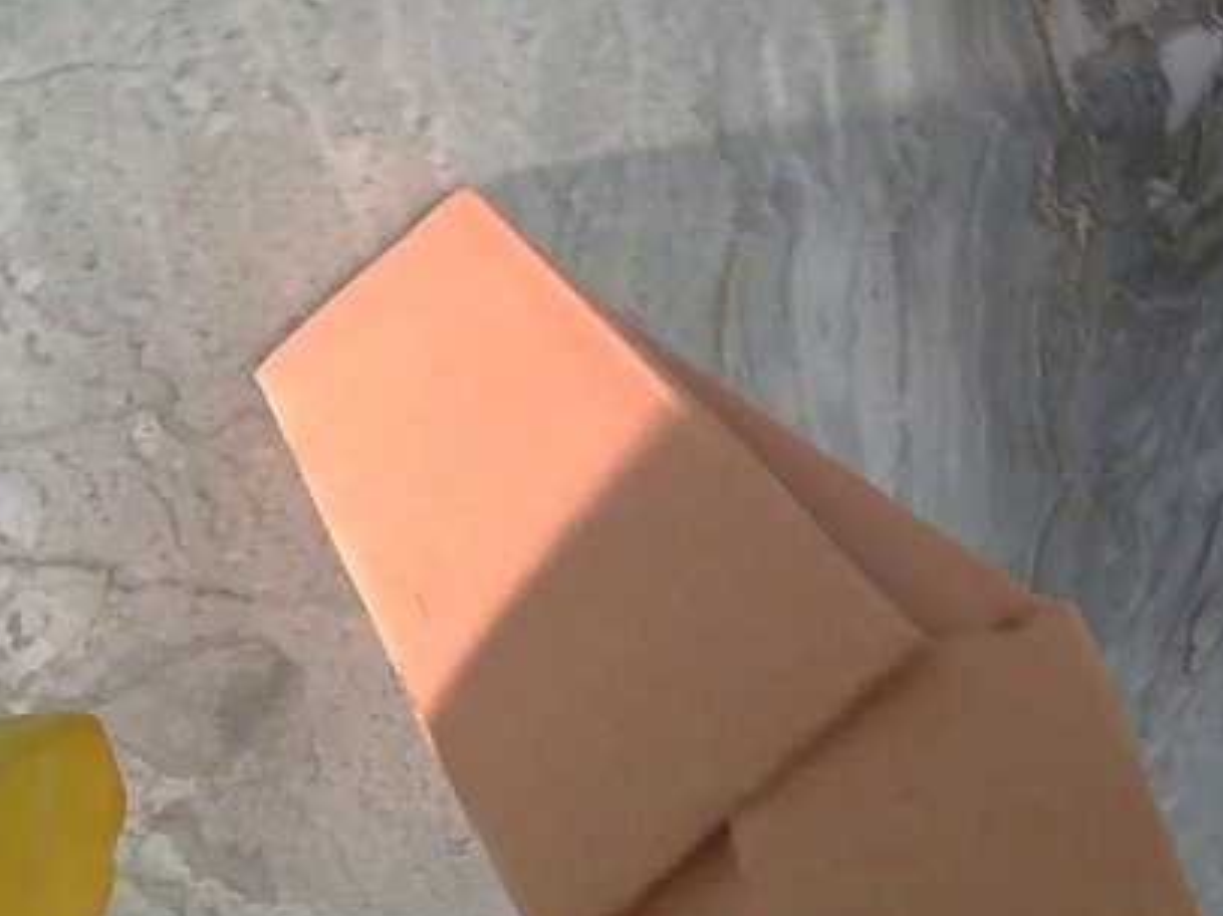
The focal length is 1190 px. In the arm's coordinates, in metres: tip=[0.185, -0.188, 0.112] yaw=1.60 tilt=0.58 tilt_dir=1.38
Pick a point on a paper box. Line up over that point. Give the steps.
Paper box: pixel (613, 601)
Spot straight below the gripper: (650, 705)
Gap right in the image ≈ 0.004 m
Gap up in the image ≈ -0.002 m
Image right, in the arm's axes = (cos(yaw), sin(yaw)) = (cos(1.60), sin(1.60)) = (-0.029, 1.000)
Image up, in the arm's axes = (-sin(yaw), cos(yaw)) = (-1.000, -0.029)
Move = gap right * image right + gap up * image up = 0.004 * (-0.029, 1.000) + (-0.002) * (-1.000, -0.029) = (0.002, 0.004) m
Target = tip + move = (0.185, -0.188) + (0.002, 0.004) = (0.187, -0.184) m
Length of the move = sqrt(0.002^2 + 0.004^2) = 0.004 m
Lined up to begin with (within 0.02 m)? 0.004 < 0.02, so yes
